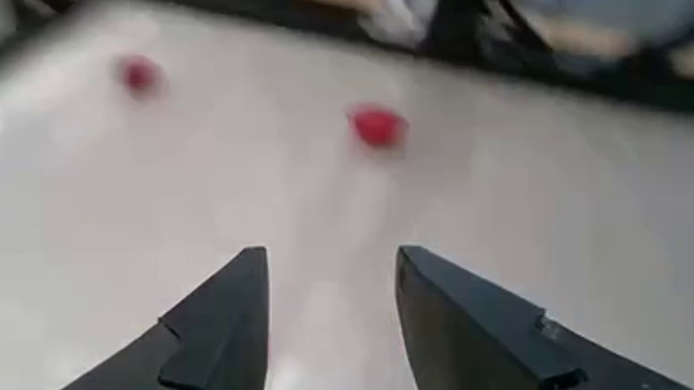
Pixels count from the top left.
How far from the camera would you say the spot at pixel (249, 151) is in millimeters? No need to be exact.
441

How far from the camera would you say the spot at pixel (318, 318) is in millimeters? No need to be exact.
327

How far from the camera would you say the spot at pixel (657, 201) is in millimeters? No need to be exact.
470

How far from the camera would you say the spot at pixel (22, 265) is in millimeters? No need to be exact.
321

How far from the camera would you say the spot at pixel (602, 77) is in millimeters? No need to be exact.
600

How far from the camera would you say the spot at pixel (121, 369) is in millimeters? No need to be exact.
59

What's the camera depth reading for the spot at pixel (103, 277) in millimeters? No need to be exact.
324

